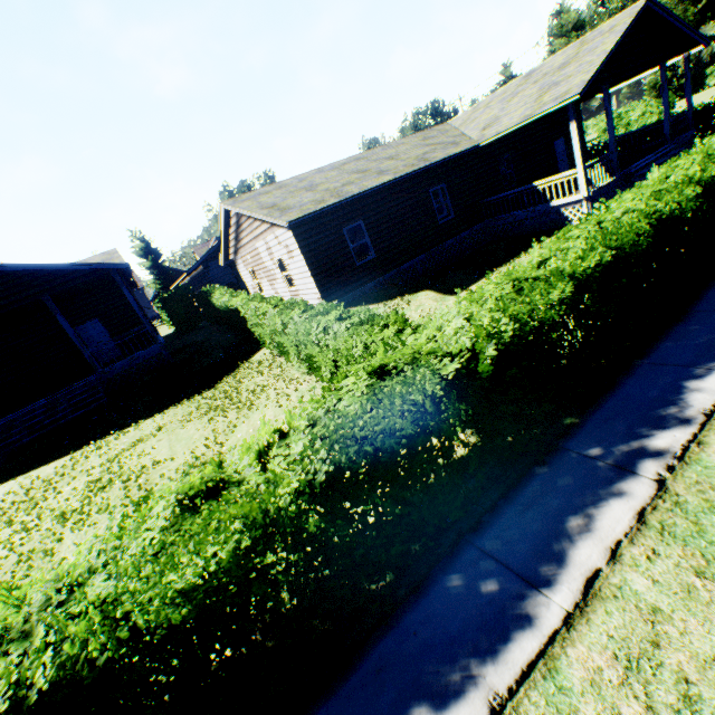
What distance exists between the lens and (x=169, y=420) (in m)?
10.9

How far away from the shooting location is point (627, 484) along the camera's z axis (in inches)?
152

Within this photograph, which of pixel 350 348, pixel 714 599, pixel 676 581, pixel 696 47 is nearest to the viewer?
pixel 714 599

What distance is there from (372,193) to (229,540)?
1473cm

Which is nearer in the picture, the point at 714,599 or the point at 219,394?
the point at 714,599

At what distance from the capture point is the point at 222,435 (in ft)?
30.3

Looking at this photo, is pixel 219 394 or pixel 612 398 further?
pixel 219 394

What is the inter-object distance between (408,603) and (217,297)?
18980 mm

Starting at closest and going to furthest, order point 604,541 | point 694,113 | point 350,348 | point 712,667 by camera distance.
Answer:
point 712,667
point 604,541
point 350,348
point 694,113

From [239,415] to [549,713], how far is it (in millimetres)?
8741

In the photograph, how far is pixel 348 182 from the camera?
1484 cm

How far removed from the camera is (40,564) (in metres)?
6.29

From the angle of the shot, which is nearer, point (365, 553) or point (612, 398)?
point (365, 553)

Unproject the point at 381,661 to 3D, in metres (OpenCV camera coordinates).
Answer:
(0.22, 2.79, 3.27)

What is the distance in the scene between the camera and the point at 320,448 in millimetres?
3387

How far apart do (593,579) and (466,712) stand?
5.06ft

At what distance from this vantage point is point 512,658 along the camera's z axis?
9.59 feet

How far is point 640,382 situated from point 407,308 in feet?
26.9

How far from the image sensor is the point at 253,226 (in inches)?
645

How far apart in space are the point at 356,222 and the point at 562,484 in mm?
12917

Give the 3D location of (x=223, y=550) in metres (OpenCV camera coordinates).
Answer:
(-1.08, 1.56, 2.90)

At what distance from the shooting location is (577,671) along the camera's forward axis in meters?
2.69

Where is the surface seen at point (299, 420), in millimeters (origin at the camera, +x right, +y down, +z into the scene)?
(-660, 724, 4102)
